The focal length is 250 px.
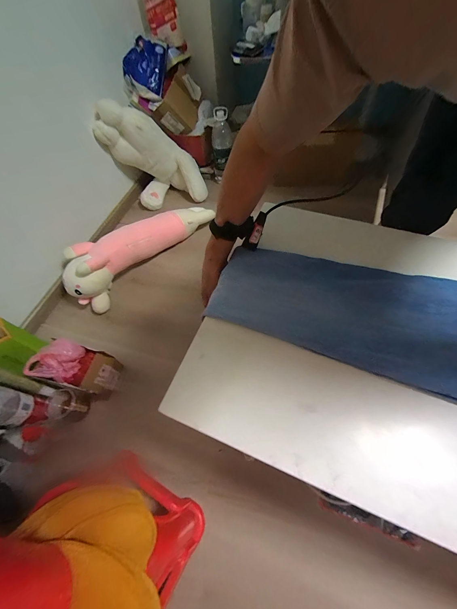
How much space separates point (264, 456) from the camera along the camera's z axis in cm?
32.2

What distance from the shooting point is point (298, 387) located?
1.234ft

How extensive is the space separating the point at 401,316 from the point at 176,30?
159.0 centimetres

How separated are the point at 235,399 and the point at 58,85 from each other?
4.361 feet

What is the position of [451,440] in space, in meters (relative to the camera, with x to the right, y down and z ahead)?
(0.294, 0.179, 0.325)

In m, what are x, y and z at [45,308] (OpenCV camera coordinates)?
(-0.717, 0.017, 0.969)

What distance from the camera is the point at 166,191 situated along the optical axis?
1.33m

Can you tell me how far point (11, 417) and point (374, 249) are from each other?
96.5 cm

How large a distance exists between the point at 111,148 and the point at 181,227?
1.508 ft

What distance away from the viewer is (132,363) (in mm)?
879

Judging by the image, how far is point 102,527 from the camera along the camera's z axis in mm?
377

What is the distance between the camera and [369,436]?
336mm

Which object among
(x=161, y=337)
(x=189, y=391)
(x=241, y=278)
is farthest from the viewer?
(x=161, y=337)

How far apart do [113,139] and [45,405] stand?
1.05 meters

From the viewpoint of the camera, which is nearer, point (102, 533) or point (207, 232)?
point (102, 533)

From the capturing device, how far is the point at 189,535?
56.7cm

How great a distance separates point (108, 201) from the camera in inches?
54.77

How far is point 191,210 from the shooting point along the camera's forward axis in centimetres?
113.6

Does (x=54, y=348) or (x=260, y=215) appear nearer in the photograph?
(x=260, y=215)

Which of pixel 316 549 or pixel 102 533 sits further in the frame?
pixel 316 549

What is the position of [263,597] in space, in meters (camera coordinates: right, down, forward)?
(0.082, 0.689, 0.582)

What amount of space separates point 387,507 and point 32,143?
1.37 metres

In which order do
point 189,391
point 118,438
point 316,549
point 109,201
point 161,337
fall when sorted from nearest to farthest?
point 189,391
point 316,549
point 118,438
point 161,337
point 109,201
